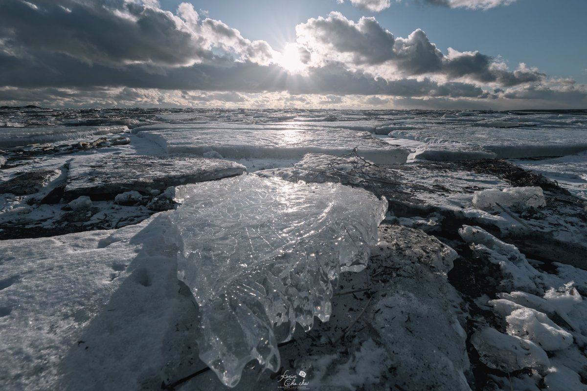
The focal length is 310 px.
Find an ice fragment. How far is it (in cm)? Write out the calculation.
Pixel: (266, 261)
Edges: (199, 336), (349, 187)
Apparent size = sqrt((349 - 199)^2 + (336 - 187)^2) = 211 px
True size ≈ 45.0 cm
Distance = focal length * true size / apparent size = 310 * 45.0 / 211 = 66.1 cm
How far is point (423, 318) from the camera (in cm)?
63.2
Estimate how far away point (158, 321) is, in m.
0.601
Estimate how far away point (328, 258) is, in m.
0.656
